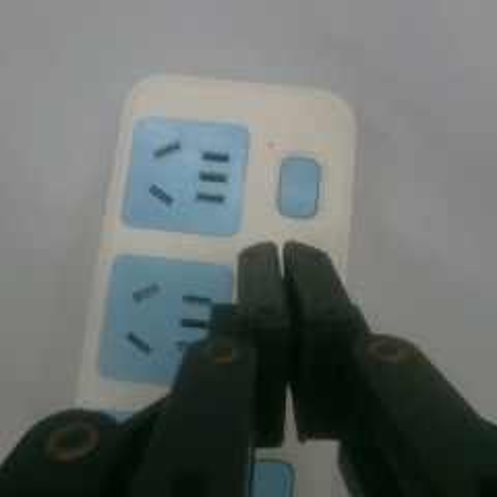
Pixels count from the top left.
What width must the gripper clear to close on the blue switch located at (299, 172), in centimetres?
1.1 centimetres.
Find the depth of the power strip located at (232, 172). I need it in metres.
0.131 metres.
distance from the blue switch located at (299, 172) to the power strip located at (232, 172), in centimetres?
1.9 centimetres.
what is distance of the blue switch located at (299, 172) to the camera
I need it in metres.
0.132 metres.
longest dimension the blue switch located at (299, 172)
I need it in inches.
0.7 inches.
